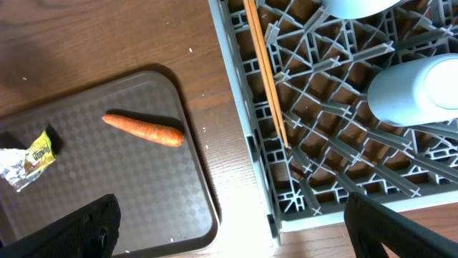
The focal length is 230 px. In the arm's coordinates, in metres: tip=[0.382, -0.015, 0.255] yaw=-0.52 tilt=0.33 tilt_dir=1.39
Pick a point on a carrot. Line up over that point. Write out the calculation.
Carrot: pixel (162, 135)
Going straight down, the gripper lands at: (244, 142)
Gap right in the image ≈ -0.125 m
Gap up in the image ≈ -0.007 m (as if seen from straight overhead; perspective puts the point's pixel above the landing spot)
Image right, in the arm's axes = (cos(yaw), sin(yaw)) = (cos(-0.52), sin(-0.52)) = (0.868, -0.497)
Image up, in the arm's axes = (-sin(yaw), cos(yaw)) = (0.497, 0.868)
Move = gap right · image right + gap up · image up = -0.125 · (0.868, -0.497) + (-0.007) · (0.497, 0.868) = (-0.112, 0.056) m
New position = tip + move = (0.382, -0.015) + (-0.112, 0.056) = (0.270, 0.041) m
Length of the move = √((-0.112)² + 0.056²) = 0.125 m
Lined up before the move (within 0.02 m)? 0.125 ≥ 0.02, so no
